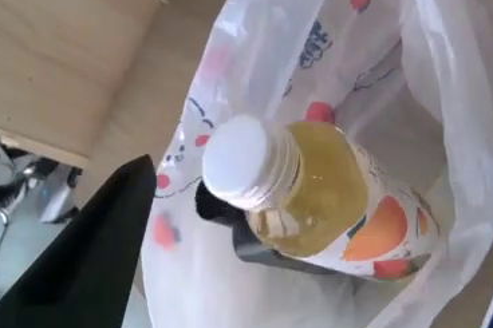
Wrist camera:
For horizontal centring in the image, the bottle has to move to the left.
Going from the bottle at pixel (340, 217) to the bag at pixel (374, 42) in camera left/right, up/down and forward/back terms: 4.2 centimetres to the right, 13.1 centimetres up and 13.4 centimetres forward.
